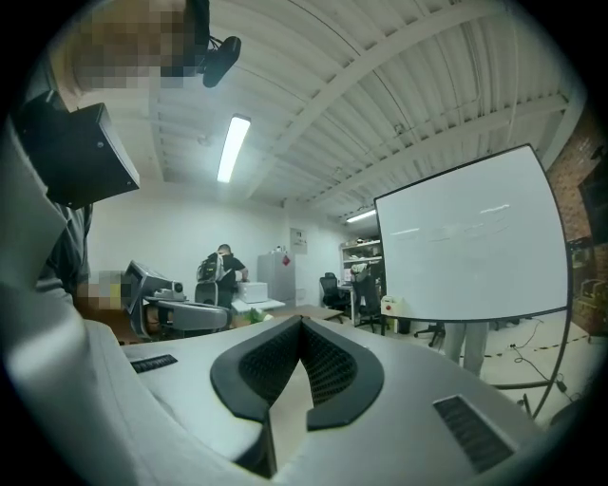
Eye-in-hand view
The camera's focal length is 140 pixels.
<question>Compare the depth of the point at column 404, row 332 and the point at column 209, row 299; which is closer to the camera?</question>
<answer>point at column 209, row 299</answer>
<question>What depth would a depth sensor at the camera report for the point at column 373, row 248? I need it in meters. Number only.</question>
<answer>4.83</answer>
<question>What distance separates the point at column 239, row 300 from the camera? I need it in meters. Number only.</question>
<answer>2.40</answer>
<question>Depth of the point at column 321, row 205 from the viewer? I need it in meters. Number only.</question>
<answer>4.89</answer>
